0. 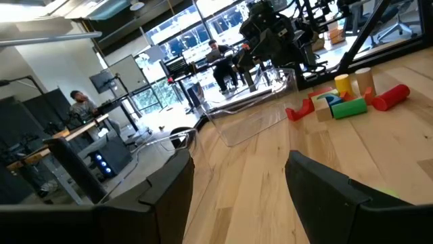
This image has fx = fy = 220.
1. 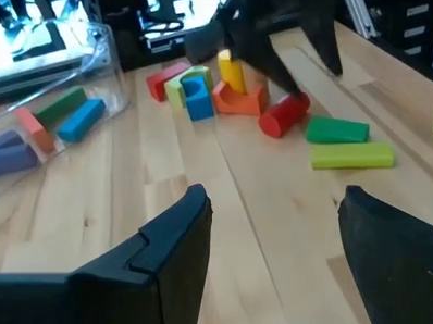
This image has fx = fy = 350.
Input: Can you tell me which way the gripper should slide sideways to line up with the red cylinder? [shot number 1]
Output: Right.
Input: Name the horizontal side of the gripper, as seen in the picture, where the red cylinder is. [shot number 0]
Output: Right.
